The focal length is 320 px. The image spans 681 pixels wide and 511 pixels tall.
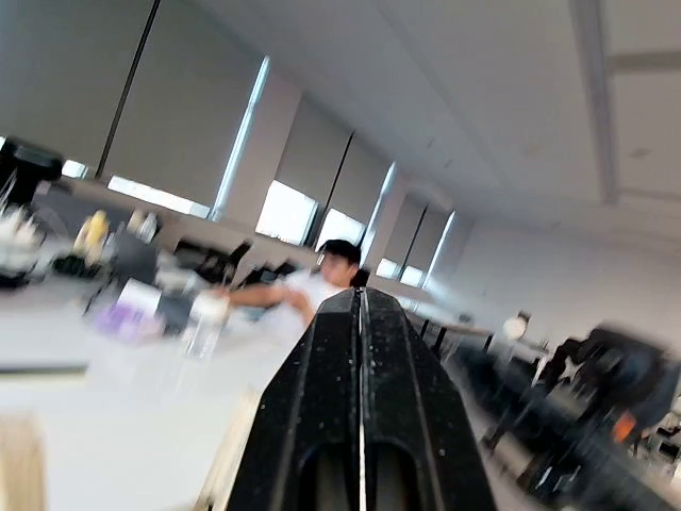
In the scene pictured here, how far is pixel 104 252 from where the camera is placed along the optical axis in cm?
116.8

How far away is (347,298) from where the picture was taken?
3.29 inches

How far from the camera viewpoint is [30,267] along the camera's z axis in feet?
3.004

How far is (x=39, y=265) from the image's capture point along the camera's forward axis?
3.135 ft

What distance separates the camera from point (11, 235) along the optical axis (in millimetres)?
1034

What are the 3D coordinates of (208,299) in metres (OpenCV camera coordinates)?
(-0.362, 0.060, 0.815)

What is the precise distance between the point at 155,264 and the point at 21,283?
35.9 centimetres

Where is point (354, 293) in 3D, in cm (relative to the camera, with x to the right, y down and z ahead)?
(0.1, 0.5, 8.9)

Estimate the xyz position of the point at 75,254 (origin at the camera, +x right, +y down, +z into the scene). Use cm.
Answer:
(-86.7, -6.6, 101.4)

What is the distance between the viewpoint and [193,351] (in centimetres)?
81.4

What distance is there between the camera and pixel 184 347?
82.1 cm

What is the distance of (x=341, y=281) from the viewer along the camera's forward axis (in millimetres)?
1364

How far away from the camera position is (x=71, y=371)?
0.596 meters
